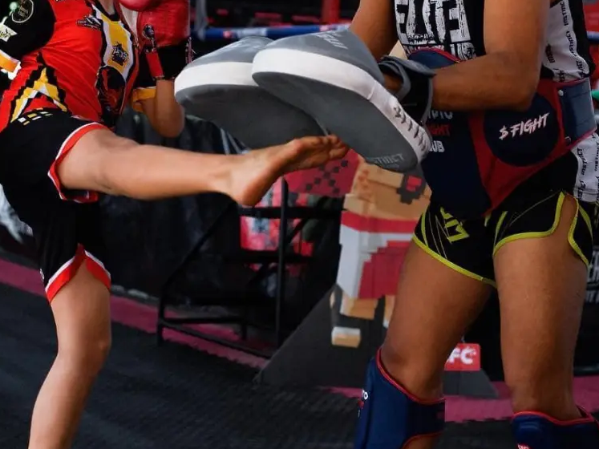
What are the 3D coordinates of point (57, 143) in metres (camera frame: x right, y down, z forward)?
(-0.41, -0.14, 1.96)

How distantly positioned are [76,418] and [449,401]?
171cm

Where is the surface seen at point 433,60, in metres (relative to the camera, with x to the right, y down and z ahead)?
(0.20, -0.24, 1.71)

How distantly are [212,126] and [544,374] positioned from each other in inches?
114

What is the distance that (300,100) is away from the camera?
56.0 inches

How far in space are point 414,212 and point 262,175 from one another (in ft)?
7.44

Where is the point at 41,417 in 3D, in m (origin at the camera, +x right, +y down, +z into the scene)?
(-0.48, 0.36, 2.17)

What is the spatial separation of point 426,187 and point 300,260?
0.66m

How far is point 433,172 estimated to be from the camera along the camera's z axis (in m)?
1.82

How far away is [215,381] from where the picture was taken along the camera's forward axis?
3796mm

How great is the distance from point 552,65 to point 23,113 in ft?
3.11

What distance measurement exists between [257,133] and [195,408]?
6.52 feet

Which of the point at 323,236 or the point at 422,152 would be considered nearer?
the point at 422,152

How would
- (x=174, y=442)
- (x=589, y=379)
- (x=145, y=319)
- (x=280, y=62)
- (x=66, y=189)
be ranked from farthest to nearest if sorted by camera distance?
(x=145, y=319)
(x=589, y=379)
(x=174, y=442)
(x=66, y=189)
(x=280, y=62)

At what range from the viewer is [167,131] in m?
2.38

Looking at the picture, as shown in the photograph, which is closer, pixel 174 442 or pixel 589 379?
pixel 174 442

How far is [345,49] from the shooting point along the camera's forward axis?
1.38m

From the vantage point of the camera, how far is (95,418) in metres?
3.26

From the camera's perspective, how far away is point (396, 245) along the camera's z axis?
3.68 metres

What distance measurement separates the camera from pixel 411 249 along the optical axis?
2.02 m

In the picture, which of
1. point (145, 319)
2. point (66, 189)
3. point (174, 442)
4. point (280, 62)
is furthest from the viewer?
point (145, 319)

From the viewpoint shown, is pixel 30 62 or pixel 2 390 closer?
pixel 30 62

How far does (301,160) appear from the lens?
1.47 m
